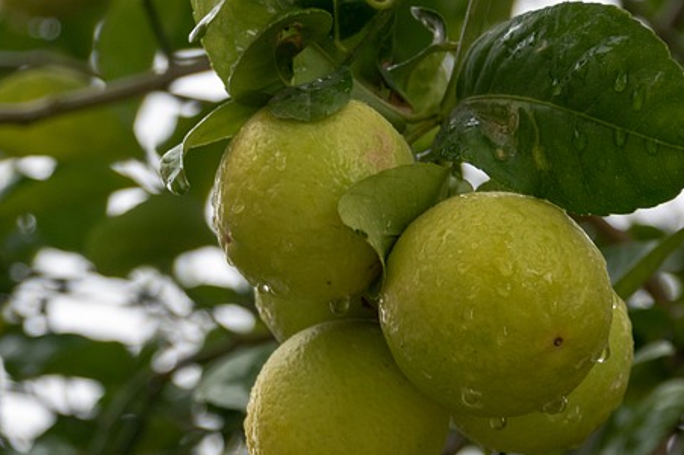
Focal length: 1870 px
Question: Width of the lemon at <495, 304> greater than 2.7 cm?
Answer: Yes.

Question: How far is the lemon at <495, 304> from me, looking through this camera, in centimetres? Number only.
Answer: 50.0

